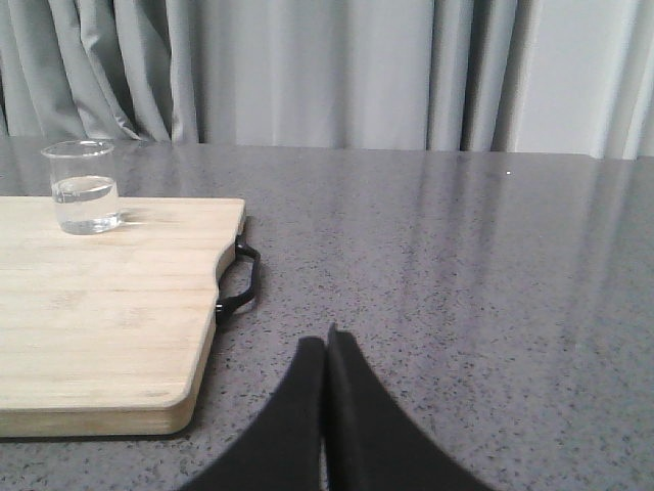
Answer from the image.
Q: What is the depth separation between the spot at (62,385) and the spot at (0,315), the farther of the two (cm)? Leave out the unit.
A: 5.1
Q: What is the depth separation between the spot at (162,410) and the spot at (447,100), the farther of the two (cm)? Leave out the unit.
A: 53.1
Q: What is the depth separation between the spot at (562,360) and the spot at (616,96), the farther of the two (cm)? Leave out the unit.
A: 43.2
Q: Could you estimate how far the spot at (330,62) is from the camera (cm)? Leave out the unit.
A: 73.0
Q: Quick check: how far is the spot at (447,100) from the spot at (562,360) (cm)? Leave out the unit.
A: 53.5
